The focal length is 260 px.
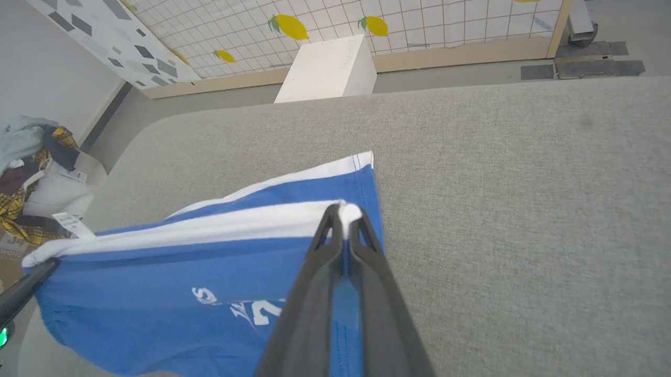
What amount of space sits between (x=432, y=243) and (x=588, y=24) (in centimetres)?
72.4

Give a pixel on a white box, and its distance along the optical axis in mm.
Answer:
(327, 67), 715 mm

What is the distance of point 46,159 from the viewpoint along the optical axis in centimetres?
104.0

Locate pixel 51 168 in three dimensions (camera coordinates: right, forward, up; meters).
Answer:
(-1.218, 1.055, 0.081)

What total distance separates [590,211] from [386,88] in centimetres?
70.7

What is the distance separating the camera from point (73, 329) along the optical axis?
0.215 m

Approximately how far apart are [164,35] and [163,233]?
1095mm

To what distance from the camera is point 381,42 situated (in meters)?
0.732

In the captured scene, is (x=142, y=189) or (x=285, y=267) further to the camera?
(x=142, y=189)

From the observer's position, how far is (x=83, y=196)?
1.171m

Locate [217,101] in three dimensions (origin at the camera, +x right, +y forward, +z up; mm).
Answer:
(-526, 1147, 380)

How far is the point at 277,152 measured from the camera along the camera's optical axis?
31.0cm

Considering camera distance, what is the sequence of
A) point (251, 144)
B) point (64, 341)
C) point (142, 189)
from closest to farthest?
point (64, 341) → point (251, 144) → point (142, 189)

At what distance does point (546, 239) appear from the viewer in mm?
168

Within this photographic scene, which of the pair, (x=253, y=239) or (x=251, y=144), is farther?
(x=251, y=144)

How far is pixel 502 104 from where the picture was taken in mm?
235

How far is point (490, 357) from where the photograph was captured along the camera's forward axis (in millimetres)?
150

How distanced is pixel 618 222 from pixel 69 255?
41.5cm
